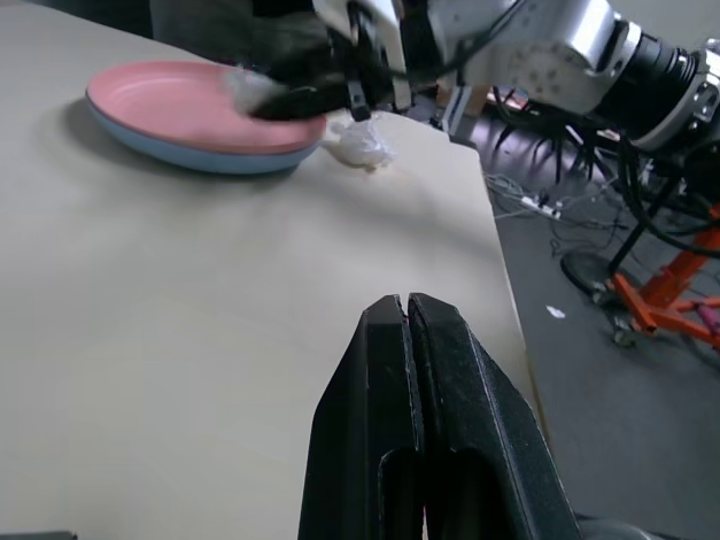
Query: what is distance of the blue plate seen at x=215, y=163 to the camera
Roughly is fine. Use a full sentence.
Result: The camera sees the blue plate seen at x=215, y=163 at a depth of 0.32 m.
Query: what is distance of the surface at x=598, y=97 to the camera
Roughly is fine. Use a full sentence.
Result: The camera sees the surface at x=598, y=97 at a depth of 0.30 m.
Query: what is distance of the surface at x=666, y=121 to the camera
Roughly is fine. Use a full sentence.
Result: The camera sees the surface at x=666, y=121 at a depth of 0.30 m.
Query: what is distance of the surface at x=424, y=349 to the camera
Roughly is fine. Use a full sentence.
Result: The camera sees the surface at x=424, y=349 at a depth of 0.07 m.
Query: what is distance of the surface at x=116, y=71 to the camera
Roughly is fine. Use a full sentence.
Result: The camera sees the surface at x=116, y=71 at a depth of 0.38 m.
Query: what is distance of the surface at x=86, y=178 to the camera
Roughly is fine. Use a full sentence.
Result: The camera sees the surface at x=86, y=178 at a depth of 0.29 m.
